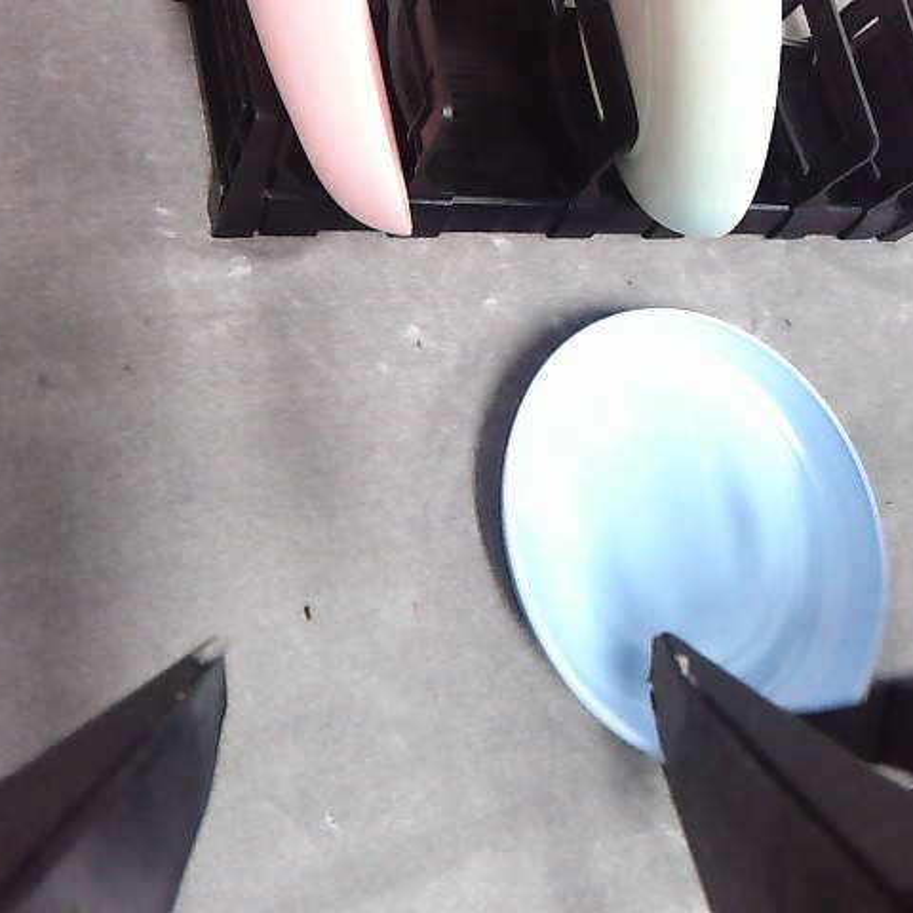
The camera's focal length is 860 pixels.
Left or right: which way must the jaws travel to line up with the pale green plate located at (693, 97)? Right.
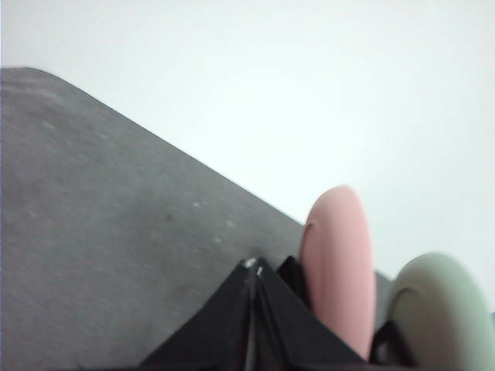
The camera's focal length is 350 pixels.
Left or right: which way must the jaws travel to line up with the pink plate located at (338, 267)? Right.
